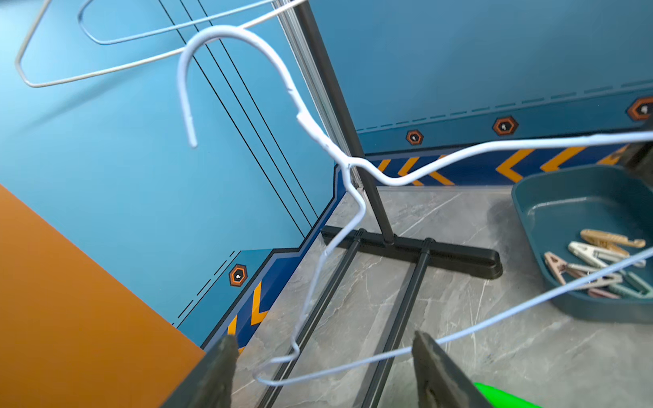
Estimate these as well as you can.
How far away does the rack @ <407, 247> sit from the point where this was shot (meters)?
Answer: The camera is 0.541 m from the rack @ <407, 247>.
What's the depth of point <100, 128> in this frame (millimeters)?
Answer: Close to 393 mm.
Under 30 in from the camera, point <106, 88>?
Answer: yes
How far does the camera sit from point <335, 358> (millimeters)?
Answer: I'd say 474 mm.
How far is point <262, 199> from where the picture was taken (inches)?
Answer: About 24.5 in.
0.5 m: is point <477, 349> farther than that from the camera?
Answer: no
